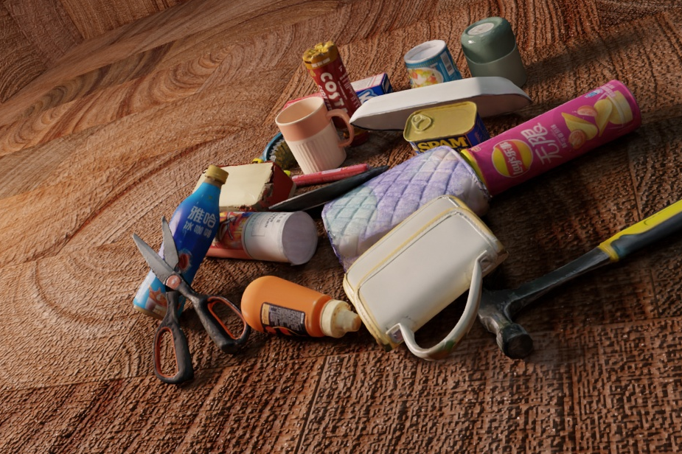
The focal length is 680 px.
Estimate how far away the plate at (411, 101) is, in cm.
98.9
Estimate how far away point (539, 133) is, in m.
0.804
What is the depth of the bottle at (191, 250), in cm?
92.3
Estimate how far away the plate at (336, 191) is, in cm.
95.6
